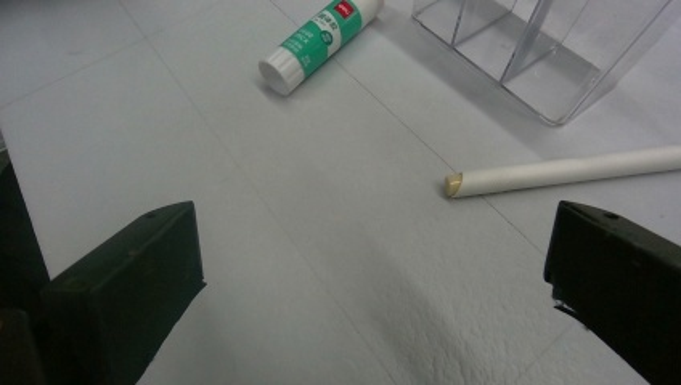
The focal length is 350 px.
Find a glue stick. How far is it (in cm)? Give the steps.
Position in the image: (330, 29)
Edge pixels: (308, 22), (334, 52)
Size in pixels = √((334 - 308)² + (52 - 22)²) = 40 px
Real size ≈ 2.4 cm
Depth = focal length × real size / size in pixels = 350 × 2.4 / 40 = 21.0 cm
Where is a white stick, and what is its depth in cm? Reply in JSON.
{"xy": [561, 172], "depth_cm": 17.6}
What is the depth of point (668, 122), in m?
0.196
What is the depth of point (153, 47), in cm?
24.5
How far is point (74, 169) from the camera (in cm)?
20.3
